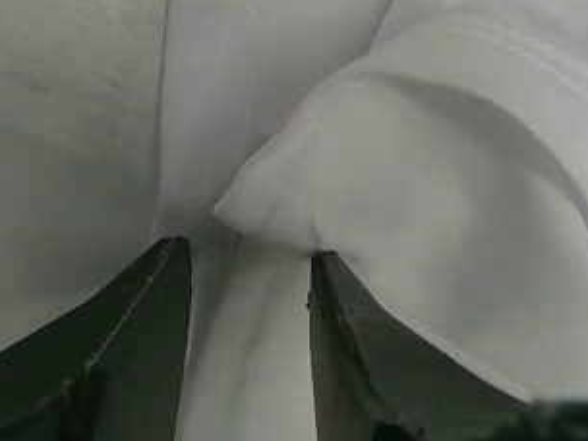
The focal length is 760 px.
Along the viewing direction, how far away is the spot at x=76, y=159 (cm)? 13.7cm.
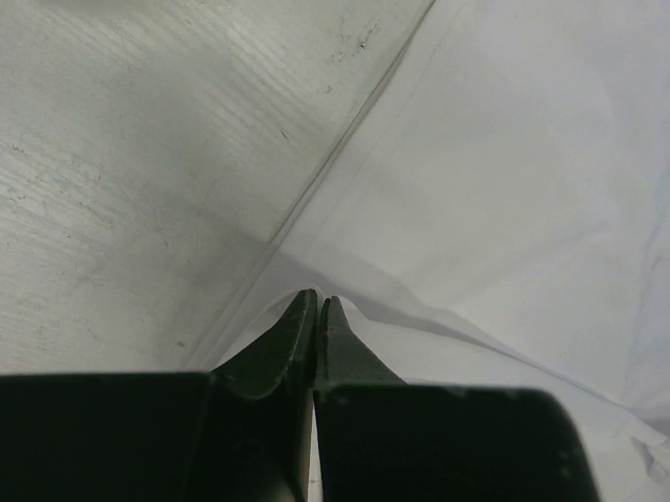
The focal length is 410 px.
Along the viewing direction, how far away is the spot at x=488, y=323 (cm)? 24.3cm.
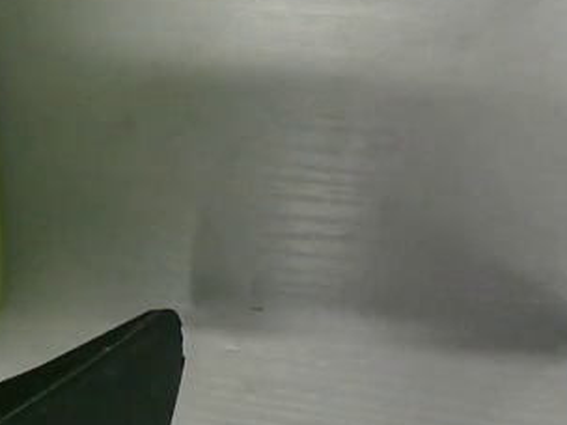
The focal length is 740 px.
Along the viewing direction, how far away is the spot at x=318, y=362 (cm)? 16.4cm.
